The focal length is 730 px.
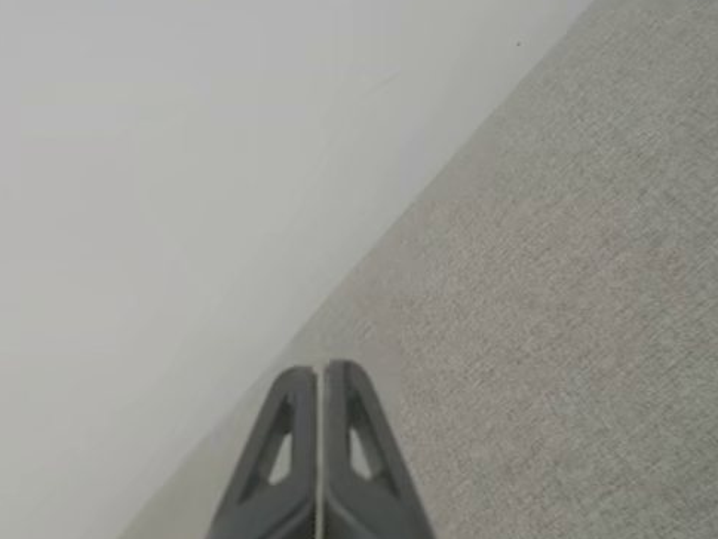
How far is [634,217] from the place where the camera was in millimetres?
270

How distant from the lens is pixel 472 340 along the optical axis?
1.008 ft

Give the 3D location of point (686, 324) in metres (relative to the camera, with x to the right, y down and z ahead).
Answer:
(0.097, 0.016, 0.227)

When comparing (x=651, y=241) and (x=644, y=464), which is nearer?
(x=644, y=464)

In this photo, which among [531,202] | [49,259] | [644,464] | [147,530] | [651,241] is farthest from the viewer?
[49,259]

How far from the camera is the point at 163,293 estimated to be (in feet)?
2.135

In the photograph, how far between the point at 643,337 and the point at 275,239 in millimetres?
439

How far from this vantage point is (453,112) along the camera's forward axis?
0.613m

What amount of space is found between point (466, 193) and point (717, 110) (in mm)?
139

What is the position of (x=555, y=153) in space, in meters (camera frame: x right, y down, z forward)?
(0.088, -0.052, 0.337)

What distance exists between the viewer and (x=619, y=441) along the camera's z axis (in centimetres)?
22.4

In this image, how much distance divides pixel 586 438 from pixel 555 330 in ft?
0.155

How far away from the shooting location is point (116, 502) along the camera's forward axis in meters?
0.741

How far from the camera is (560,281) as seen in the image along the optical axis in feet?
0.931

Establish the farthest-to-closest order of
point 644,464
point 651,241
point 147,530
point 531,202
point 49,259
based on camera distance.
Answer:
point 49,259, point 147,530, point 531,202, point 651,241, point 644,464

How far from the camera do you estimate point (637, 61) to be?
12.86 inches

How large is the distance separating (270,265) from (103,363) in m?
0.186

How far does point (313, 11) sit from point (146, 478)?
481mm

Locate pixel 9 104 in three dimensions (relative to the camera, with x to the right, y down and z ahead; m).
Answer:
(-0.279, -0.132, 0.563)

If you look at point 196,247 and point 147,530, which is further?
point 196,247

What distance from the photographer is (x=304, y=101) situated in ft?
1.951

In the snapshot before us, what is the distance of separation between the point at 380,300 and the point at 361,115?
253 millimetres

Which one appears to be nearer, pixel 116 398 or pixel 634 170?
pixel 634 170
